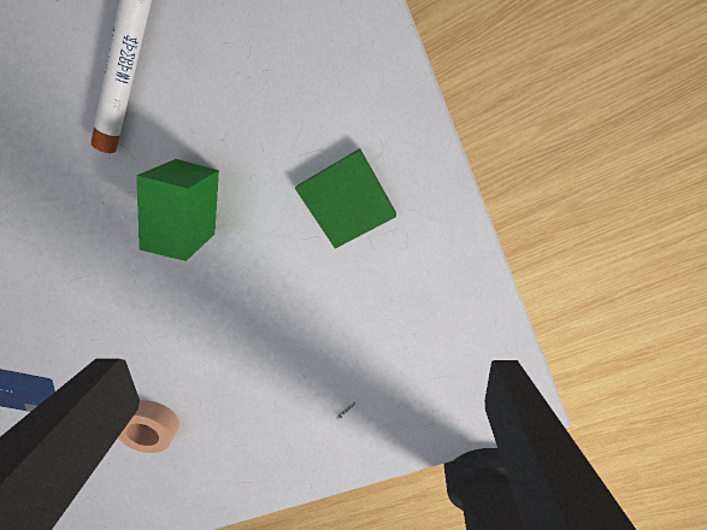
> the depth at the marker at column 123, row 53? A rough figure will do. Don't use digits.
Twenty-four centimetres.
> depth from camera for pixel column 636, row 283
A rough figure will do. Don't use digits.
One hundred six centimetres.
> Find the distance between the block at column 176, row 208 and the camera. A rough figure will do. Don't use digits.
Twenty-five centimetres.
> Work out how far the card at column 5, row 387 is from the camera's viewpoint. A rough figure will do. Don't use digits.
Forty centimetres.
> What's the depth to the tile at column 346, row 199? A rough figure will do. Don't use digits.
Twenty-seven centimetres.
